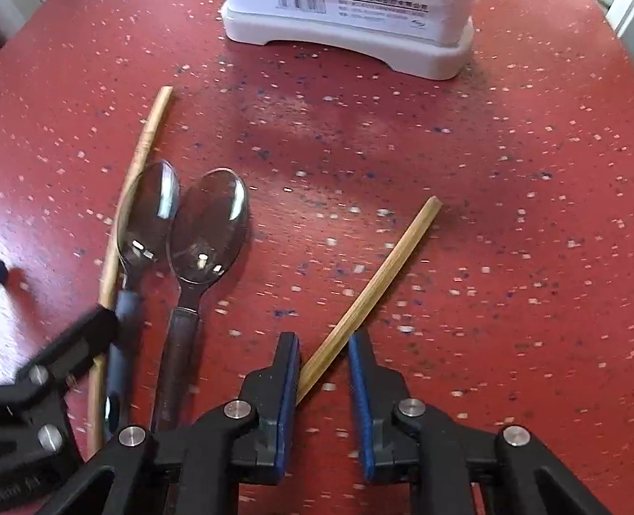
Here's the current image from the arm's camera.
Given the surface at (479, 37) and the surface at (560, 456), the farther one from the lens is the surface at (479, 37).
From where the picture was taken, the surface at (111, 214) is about 15.3 cm away.
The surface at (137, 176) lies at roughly 14.8 cm from the camera.
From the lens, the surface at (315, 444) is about 11.7 cm away.
